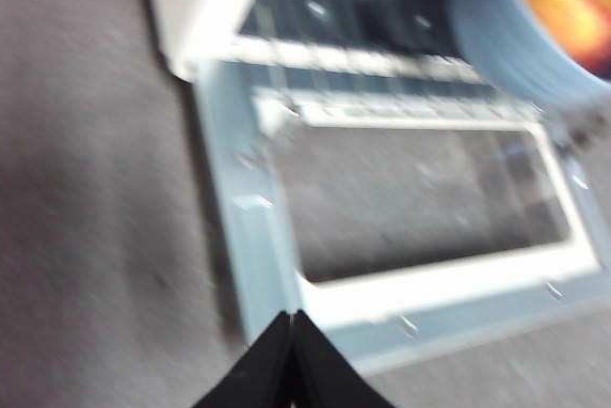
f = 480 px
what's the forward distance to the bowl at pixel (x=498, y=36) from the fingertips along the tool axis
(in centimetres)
19.7cm.
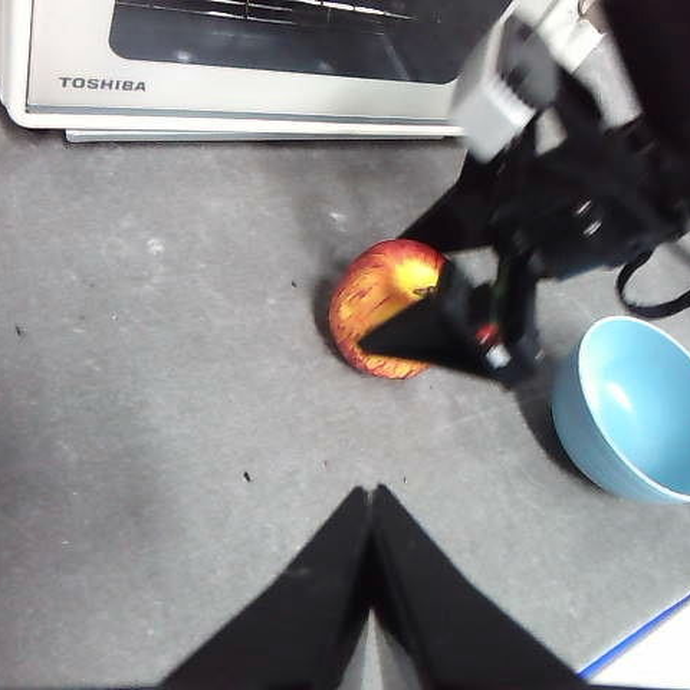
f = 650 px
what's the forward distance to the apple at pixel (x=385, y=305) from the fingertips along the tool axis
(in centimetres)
21.9cm.
